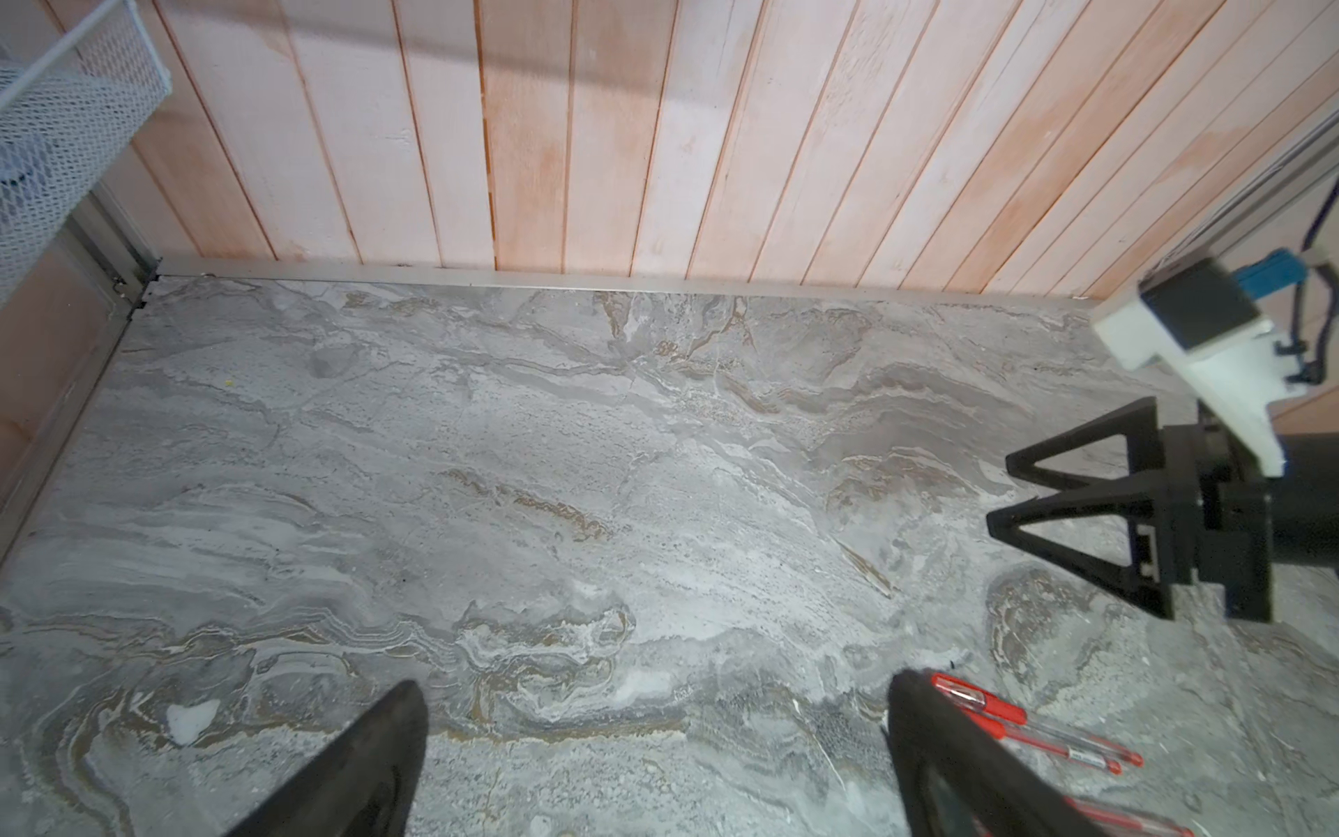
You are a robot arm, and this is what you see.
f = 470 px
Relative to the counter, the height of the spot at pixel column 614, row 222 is thirty-seven millimetres.
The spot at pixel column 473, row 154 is eighty-four millimetres above the counter.
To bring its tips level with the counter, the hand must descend two hundred millimetres.
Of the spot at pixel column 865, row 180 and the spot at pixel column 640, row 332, the spot at pixel column 640, row 332 is lower.
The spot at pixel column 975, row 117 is one hundred sixty-one millimetres above the counter.
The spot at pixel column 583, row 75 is one hundred forty-five millimetres above the counter.
